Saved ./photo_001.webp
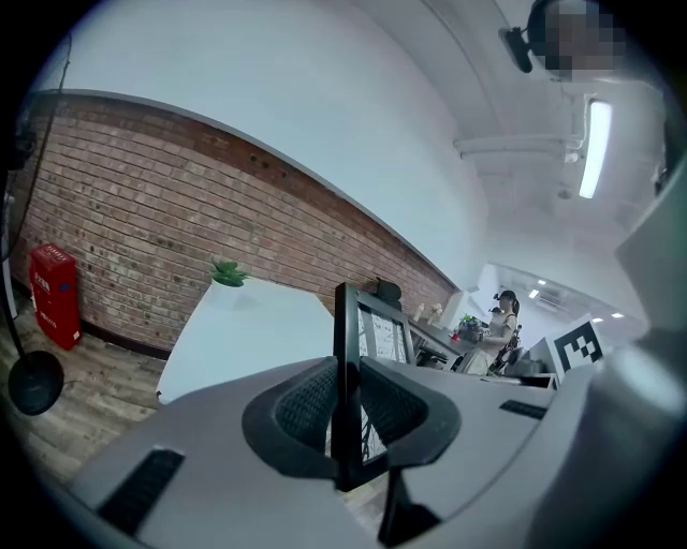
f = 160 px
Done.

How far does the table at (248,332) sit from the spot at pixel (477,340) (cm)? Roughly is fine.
roughly 216 cm

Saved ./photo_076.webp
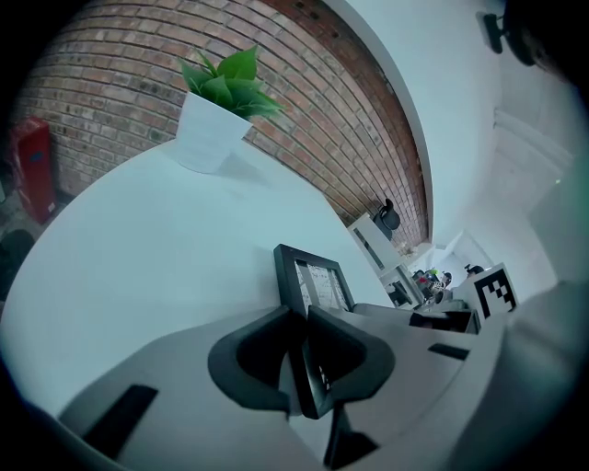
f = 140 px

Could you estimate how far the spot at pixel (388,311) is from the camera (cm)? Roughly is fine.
Roughly 13 cm.

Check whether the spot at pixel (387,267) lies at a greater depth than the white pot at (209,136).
yes

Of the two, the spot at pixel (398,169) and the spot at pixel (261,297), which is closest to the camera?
I'd say the spot at pixel (261,297).

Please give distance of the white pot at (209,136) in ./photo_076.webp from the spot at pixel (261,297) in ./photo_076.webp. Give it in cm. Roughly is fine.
Roughly 20 cm in a straight line.

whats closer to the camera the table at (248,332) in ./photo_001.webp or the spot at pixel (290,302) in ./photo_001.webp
The table at (248,332) in ./photo_001.webp is nearer the lens.

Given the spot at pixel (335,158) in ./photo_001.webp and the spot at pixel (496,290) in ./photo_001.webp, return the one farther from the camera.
The spot at pixel (496,290) in ./photo_001.webp is more distant.

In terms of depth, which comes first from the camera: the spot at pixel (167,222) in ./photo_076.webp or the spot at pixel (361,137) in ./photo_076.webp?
The spot at pixel (167,222) in ./photo_076.webp.

